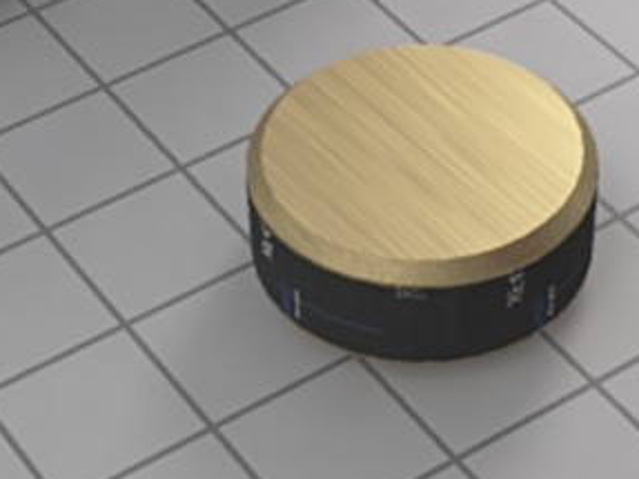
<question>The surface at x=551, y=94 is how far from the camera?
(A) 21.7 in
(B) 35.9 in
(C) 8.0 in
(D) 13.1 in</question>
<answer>(A) 21.7 in</answer>
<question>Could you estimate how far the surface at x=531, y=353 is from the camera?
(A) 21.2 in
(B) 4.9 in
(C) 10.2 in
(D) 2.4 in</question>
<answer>(A) 21.2 in</answer>
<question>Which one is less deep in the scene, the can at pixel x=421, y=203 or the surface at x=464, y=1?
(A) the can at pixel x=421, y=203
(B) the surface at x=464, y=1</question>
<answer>(A) the can at pixel x=421, y=203</answer>
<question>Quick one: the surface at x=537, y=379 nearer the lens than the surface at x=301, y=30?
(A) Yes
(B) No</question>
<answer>(A) Yes</answer>
